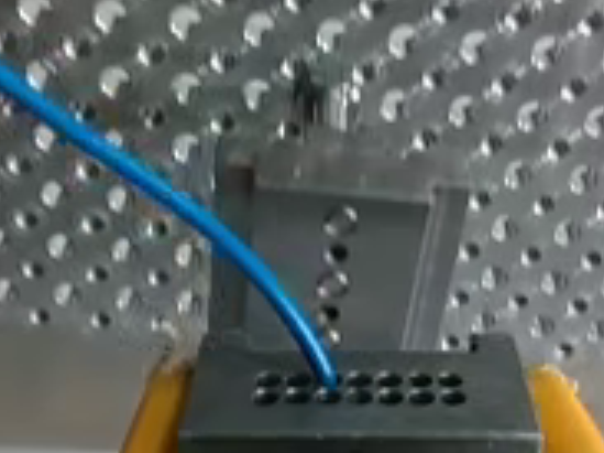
less depth (the grey connector at column 361, row 401 vs the holder at column 331, row 226) = the grey connector
point column 387, row 289 depth estimate = 7.0 inches
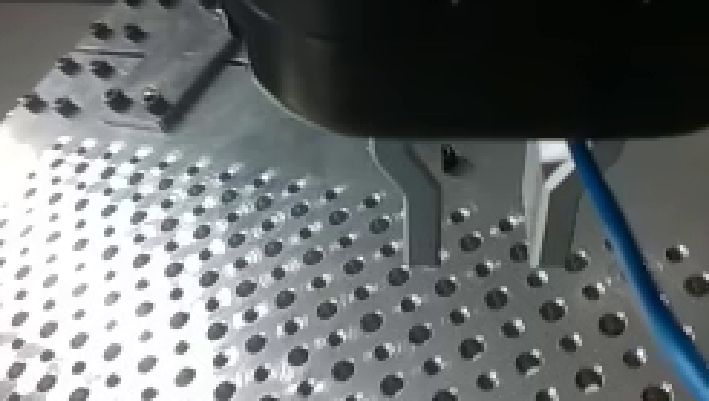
point column 50, row 370 depth estimate = 13.8 inches
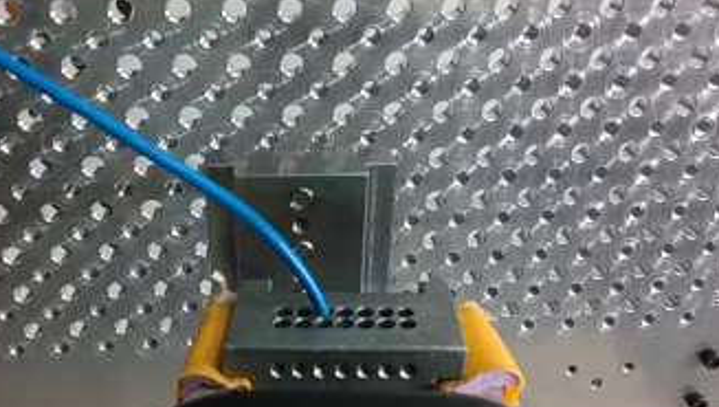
the holder at column 346, row 218 depth estimate = 5.7 inches
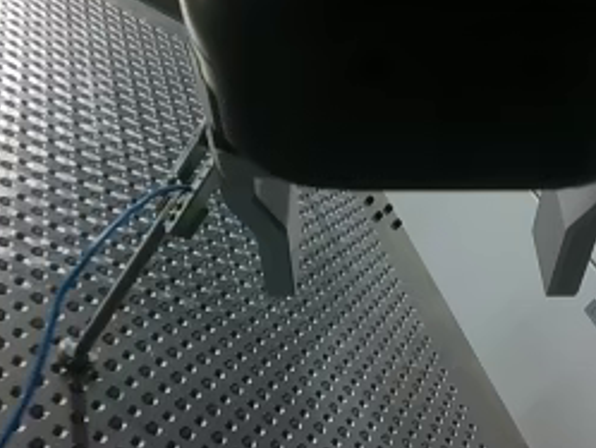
the post at column 137, row 269 depth estimate = 14.7 inches
